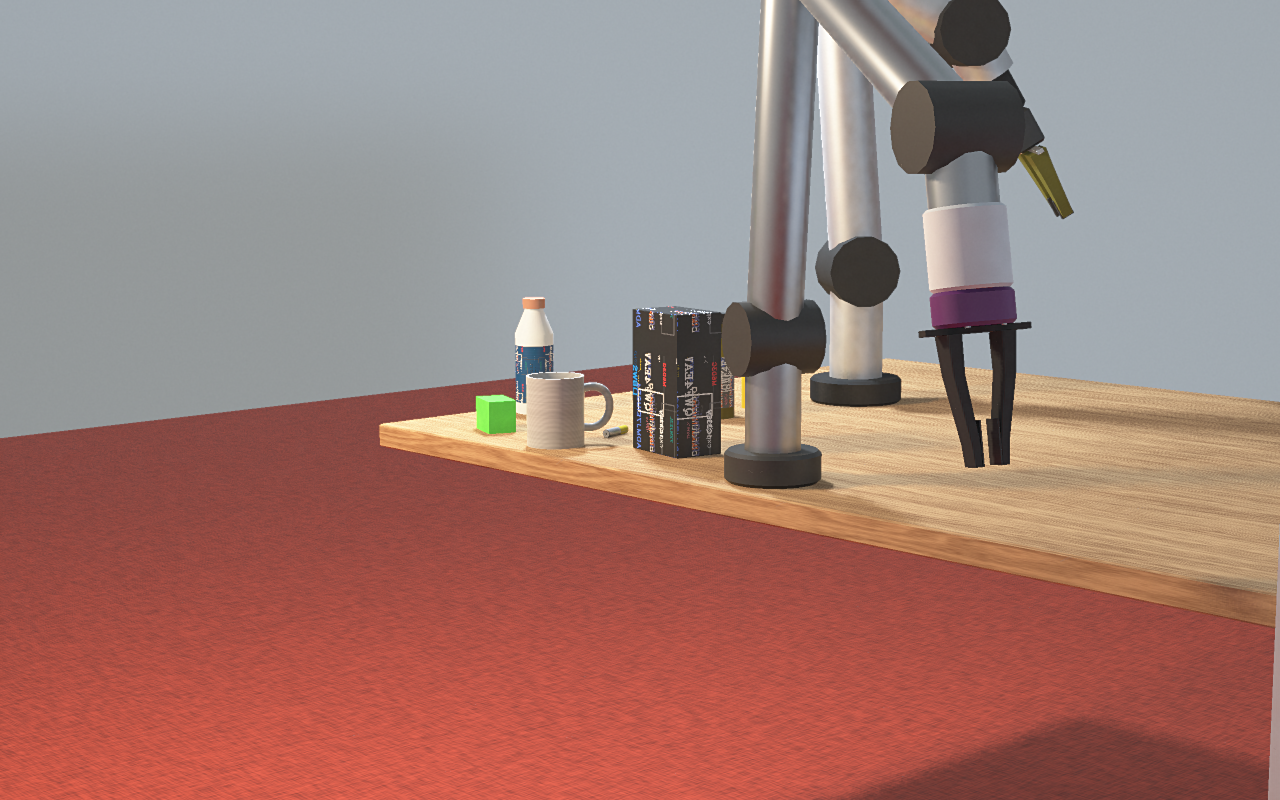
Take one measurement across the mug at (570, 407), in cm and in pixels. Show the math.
True span: about 9.2 cm
Endpoints: (570, 372), (570, 448)
Span in the image = 448 - 372 = 76 px
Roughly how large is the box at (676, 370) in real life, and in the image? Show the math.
True span: about 17.7 cm
Endpoints: (676, 306), (676, 458)
Span in the image = 458 - 306 = 152 px
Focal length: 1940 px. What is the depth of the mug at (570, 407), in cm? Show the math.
Depth = focal length * true span / span in the image = 1940 * 9.2 / 76 = 234.8 cm
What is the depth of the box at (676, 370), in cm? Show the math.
Depth = focal length * true span / span in the image = 1940 * 17.7 / 152 = 225.9 cm
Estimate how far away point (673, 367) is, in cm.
225.7
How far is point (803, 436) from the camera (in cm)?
242.5
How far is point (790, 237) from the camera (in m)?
2.049
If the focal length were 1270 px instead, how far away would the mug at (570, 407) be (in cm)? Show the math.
Depth = focal length * true span / span in the image = 1270 * 9.2 / 76 = 153.7 cm
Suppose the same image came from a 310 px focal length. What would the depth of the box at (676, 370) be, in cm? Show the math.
Depth = focal length * true span / span in the image = 310 * 17.7 / 152 = 36.1 cm
